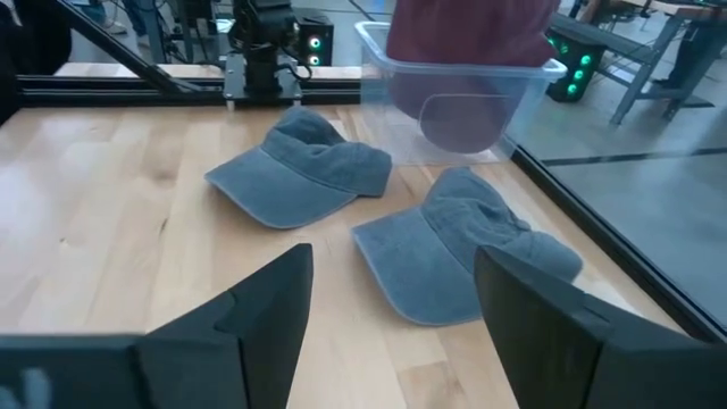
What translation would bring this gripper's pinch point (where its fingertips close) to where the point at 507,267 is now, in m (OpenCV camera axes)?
(0.024, -0.004, -0.020)

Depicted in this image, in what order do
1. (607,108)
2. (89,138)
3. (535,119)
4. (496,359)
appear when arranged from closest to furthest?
1. (496,359)
2. (89,138)
3. (535,119)
4. (607,108)

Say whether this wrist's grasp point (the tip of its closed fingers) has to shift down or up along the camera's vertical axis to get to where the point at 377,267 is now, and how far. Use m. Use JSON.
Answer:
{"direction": "down", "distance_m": 0.035}

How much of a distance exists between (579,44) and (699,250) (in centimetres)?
203.7

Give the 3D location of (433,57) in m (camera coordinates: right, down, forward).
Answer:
(0.086, -0.180, 0.447)

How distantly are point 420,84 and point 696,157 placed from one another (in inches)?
129.15

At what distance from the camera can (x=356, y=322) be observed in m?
0.322

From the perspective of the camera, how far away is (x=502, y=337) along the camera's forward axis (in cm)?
9.1

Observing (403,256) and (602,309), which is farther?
(403,256)

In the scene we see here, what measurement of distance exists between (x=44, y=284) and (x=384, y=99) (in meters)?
0.394

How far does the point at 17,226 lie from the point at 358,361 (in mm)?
360

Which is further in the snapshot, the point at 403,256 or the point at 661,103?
the point at 661,103

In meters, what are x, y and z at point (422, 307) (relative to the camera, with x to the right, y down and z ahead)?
(0.052, 0.088, 0.321)

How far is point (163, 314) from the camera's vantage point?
1.006 ft

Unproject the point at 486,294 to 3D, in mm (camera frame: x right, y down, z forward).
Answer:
(33, 24, 99)

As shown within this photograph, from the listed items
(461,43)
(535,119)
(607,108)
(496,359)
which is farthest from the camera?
(607,108)

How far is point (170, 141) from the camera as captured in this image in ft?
1.681

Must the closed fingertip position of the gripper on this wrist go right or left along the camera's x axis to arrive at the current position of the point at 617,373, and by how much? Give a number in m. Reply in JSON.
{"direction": "right", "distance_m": 0.028}

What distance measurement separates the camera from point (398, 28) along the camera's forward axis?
1.438 feet

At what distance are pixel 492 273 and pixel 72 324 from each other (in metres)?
0.337

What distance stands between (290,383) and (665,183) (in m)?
2.992

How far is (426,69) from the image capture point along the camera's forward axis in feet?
1.367

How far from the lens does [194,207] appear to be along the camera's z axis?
1.355 ft

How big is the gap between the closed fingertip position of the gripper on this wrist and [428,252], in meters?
0.235

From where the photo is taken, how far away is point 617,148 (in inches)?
105.24

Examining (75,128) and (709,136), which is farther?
(709,136)

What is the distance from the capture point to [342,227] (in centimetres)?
41.3
